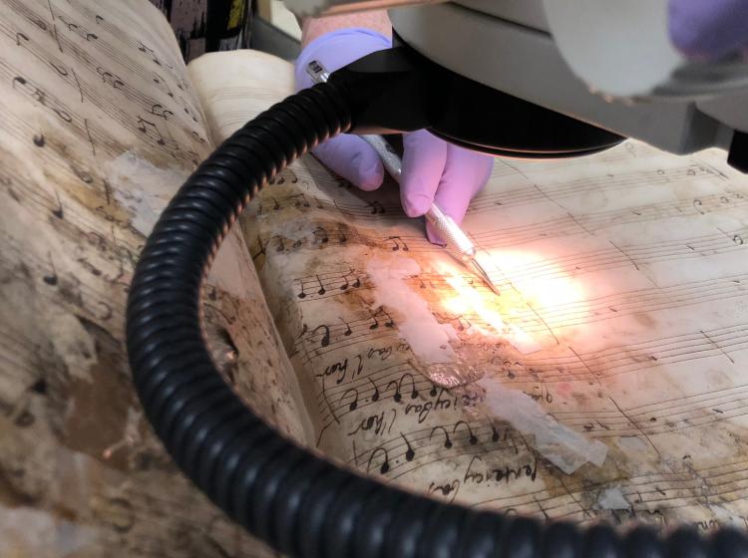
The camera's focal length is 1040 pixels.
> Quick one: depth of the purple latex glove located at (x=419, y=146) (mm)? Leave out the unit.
714
